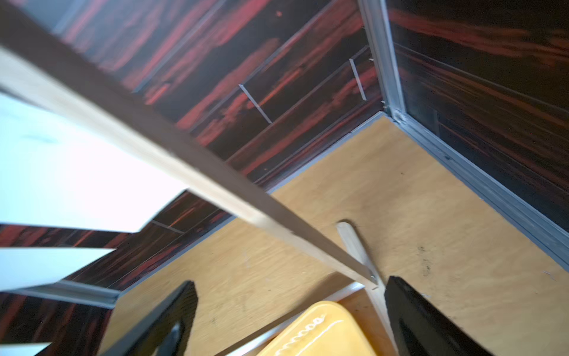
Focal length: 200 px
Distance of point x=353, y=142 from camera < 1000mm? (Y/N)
Y
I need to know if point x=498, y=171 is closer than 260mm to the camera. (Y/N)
N
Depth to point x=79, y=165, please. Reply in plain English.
About 120mm from the camera.
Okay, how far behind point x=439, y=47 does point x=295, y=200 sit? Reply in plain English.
222mm farther.
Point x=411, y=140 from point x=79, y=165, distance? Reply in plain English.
My estimate is 506mm.
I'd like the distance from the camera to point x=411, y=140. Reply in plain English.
431mm, roughly.
